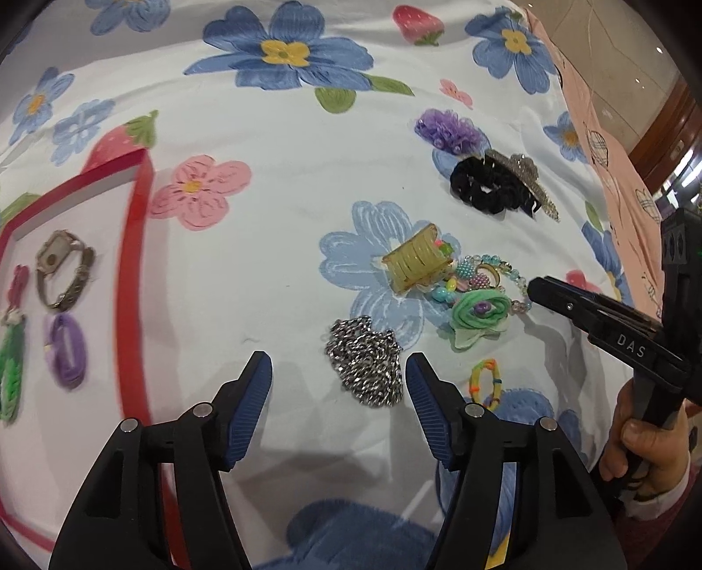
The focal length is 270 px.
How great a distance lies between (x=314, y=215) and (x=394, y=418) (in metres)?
0.137

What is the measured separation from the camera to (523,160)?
24.3 centimetres

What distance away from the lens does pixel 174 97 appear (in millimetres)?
210

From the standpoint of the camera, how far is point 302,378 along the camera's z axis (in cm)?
13.1

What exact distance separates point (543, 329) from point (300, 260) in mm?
195

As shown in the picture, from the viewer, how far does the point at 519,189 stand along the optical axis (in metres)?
0.233

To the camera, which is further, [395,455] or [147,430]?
[395,455]

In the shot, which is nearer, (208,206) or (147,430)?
(147,430)

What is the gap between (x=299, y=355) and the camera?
137mm

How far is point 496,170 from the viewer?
9.61 inches

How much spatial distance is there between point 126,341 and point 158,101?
0.924ft

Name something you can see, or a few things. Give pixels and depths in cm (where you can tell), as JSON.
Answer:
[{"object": "purple loop bracelet", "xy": [66, 351]}, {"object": "white floor", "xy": [191, 278], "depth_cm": 14.5}, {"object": "black scrunchie", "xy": [487, 189]}, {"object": "gold ring", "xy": [496, 274]}, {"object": "mint green fabric flower tie", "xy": [478, 311]}, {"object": "purple tulle flower tie", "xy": [448, 130]}]

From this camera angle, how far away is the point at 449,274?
0.576ft

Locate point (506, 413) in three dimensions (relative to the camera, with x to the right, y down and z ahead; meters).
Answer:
(0.101, 0.075, 0.127)

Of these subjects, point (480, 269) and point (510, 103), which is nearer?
point (480, 269)

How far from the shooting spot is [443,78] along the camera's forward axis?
0.378m

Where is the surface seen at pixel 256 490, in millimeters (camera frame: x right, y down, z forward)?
(-38, 94, 96)

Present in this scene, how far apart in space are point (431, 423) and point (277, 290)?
0.354 feet
